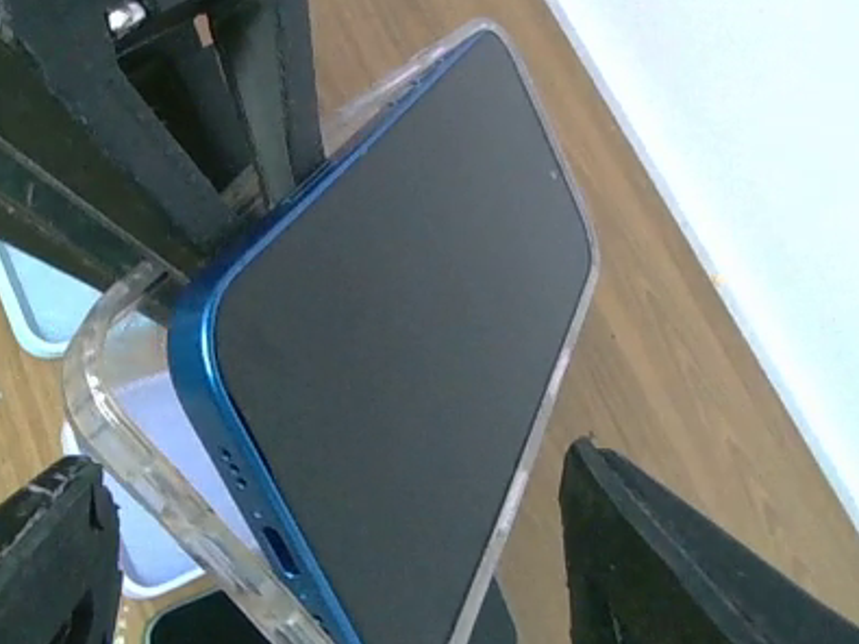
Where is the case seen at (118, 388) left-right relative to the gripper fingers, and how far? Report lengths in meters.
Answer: 0.030m left
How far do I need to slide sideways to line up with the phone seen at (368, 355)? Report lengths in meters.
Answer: 0.004m right
